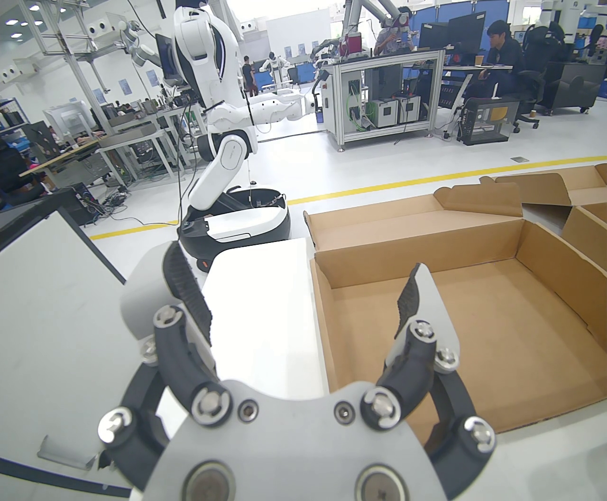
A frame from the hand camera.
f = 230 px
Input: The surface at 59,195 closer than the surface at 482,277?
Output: no
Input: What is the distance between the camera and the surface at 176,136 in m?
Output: roughly 3.13 m
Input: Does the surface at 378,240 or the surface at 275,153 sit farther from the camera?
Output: the surface at 275,153
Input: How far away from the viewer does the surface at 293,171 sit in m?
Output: roughly 2.58 m
